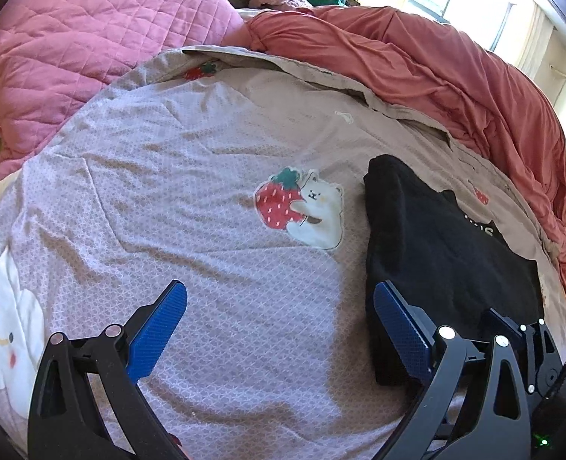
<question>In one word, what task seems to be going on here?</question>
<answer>Folding</answer>
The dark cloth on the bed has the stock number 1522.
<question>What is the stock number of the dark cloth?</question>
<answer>Stock number 1522</answer>
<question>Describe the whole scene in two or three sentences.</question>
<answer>A black gripper with blue pads on its fingertips reaches over a bed covered with a pale, wrinkled sheet printed with strawberries and white bears. A dark piece of cloth lies on the right side of the bed. A pink quilt and a rumpled reddish cover are pushed toward the far edge, with a bright window behind.</answer>
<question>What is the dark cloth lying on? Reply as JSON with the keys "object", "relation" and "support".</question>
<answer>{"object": "dark cloth", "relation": "on", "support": "bed sheet"}</answer>
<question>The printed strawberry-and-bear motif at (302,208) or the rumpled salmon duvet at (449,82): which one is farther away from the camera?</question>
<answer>the rumpled salmon duvet</answer>
